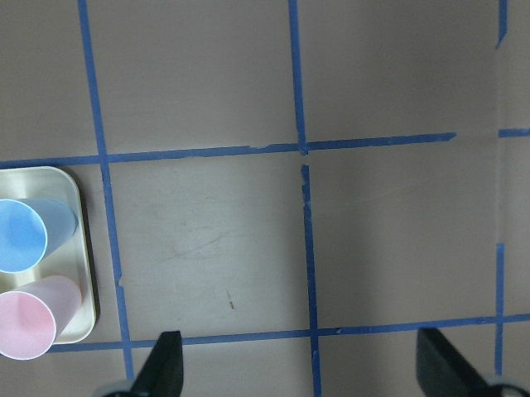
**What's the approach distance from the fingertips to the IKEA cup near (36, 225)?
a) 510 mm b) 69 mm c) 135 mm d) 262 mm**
d) 262 mm

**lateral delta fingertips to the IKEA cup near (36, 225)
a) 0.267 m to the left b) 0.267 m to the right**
a) 0.267 m to the left

